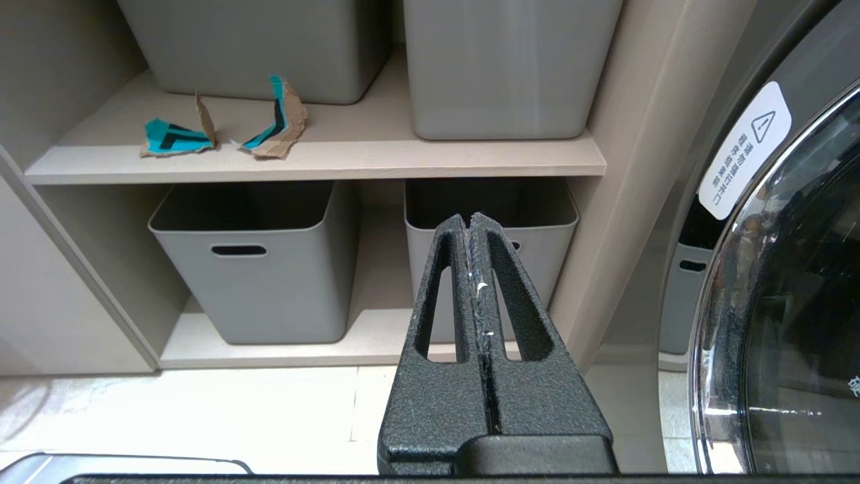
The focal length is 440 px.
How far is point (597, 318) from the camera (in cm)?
67.9
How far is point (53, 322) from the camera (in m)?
0.679
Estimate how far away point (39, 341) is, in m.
0.712
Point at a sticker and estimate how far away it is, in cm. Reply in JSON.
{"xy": [762, 126], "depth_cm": 29.5}
